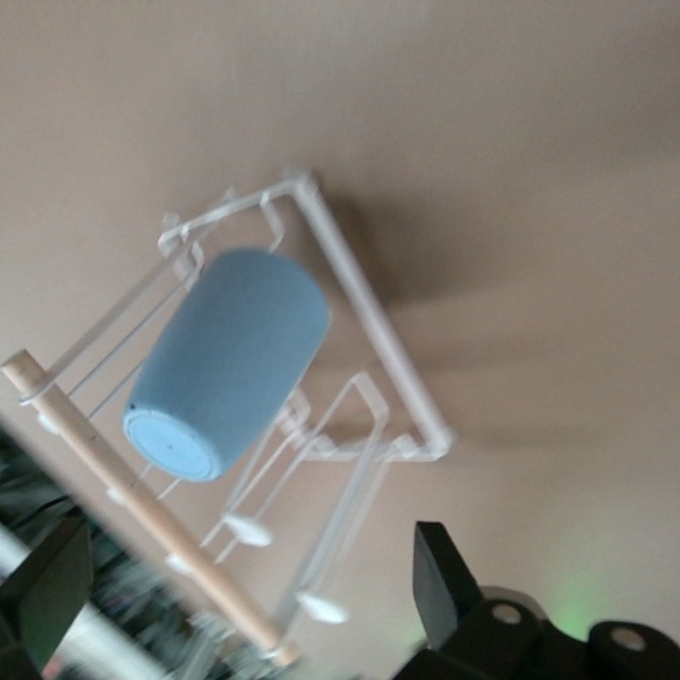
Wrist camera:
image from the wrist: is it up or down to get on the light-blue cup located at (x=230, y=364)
Up, toward the light-blue cup located at (x=230, y=364).
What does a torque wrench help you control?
How tightly a bolt is turned.
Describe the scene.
A light-blue cup-like object sits tilted in the view on a white wire rack with a wooden bar along its front. The rack is against a plain beige surface, and dark gripper jaws show at the bottom corners. Some blurry clutter is visible at the lower left.
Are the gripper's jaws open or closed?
The gripper's jaws are open, with a wide gap between them.
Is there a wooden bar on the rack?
Yes, along its front.
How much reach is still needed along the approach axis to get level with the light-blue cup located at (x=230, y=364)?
7.7 centimetres in the pointing direction.
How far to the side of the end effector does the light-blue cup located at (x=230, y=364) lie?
Best guess: 1.4 centimetres to the left.
